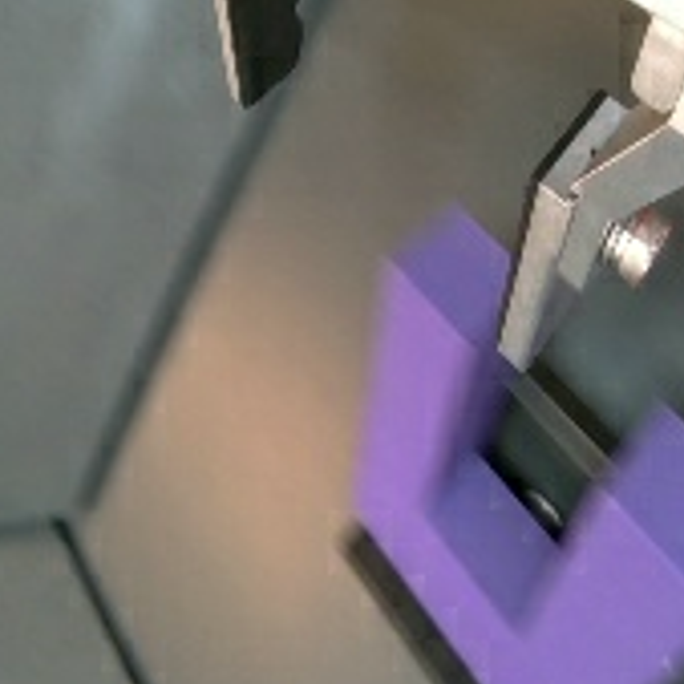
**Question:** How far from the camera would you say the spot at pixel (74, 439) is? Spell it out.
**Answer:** Thirty-five centimetres

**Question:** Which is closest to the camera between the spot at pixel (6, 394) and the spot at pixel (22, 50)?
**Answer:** The spot at pixel (22, 50)

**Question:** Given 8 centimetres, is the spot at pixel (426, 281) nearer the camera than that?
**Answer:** No

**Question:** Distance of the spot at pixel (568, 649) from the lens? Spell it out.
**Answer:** Seventeen centimetres

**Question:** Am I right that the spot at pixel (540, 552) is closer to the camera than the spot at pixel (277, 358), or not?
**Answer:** Yes

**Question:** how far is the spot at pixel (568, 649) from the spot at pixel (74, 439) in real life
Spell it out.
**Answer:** Twenty-eight centimetres

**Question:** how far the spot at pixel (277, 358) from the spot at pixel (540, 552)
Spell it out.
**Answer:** Fifteen centimetres

